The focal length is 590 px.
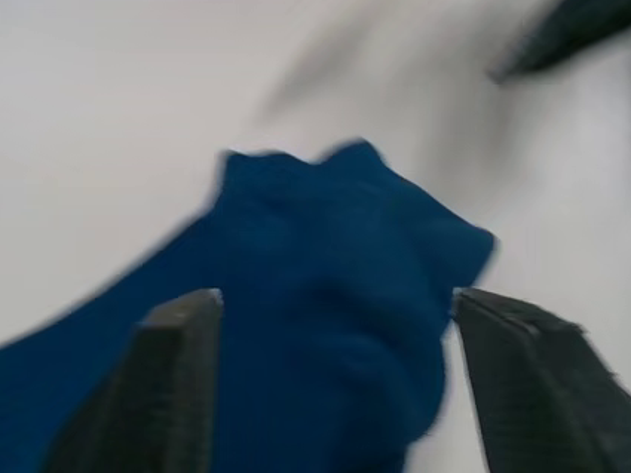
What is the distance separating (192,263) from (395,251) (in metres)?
0.064

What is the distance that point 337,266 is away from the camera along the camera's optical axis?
0.181 meters

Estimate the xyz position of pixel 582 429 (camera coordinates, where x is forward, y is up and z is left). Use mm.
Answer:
(62, -20, -28)

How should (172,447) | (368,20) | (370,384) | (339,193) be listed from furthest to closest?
(368,20), (339,193), (370,384), (172,447)

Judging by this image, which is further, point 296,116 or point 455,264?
point 296,116

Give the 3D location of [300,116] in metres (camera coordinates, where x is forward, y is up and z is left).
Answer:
(0.249, 0.051, 0.007)

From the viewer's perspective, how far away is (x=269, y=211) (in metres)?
0.199

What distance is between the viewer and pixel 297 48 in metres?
0.288

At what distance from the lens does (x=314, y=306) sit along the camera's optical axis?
0.170 meters

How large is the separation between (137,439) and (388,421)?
0.340ft

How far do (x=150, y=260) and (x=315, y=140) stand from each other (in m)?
0.090

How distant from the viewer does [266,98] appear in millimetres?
255

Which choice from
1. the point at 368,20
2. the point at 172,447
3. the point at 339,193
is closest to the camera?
the point at 172,447

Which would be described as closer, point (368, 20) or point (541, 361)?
point (541, 361)

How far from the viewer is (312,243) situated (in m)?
0.188

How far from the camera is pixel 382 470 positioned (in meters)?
0.145

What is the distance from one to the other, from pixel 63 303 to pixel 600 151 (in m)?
0.226

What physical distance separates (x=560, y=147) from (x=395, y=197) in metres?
0.097

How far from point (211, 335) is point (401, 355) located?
0.088 meters

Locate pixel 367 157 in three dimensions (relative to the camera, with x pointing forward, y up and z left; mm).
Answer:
(222, 30, -19)

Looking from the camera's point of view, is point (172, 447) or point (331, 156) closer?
point (172, 447)

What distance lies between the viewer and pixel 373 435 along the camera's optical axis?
14.9 cm

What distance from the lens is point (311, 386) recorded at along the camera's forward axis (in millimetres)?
154
